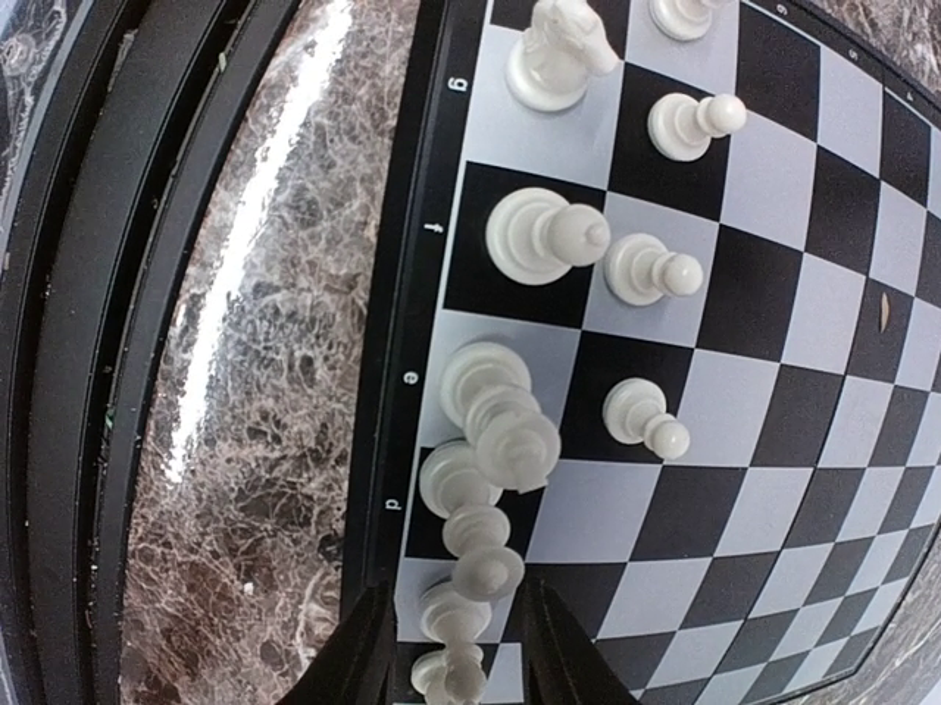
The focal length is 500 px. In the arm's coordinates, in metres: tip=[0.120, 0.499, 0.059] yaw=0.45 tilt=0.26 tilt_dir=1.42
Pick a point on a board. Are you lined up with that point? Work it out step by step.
Board: pixel (824, 369)
Spot straight below the gripper: (443, 539)
Gap right in the image: about 0.114 m
Gap up in the image: about 0.038 m
Image right, in the arm's axes = (cos(yaw), sin(yaw)) = (cos(0.45), sin(0.45)) = (0.900, 0.435)
Image up, in the arm's axes = (-sin(yaw), cos(yaw)) = (-0.435, 0.900)
Move = gap right * image right + gap up * image up = 0.114 * (0.900, 0.435) + 0.038 * (-0.435, 0.900) = (0.086, 0.084) m
New position = tip + move = (0.120, 0.499) + (0.086, 0.084) = (0.206, 0.583) m
Distance to move = sqrt(0.086^2 + 0.084^2) = 0.120 m
Lined up (within 0.02 m)? 0.120 >= 0.02, so no
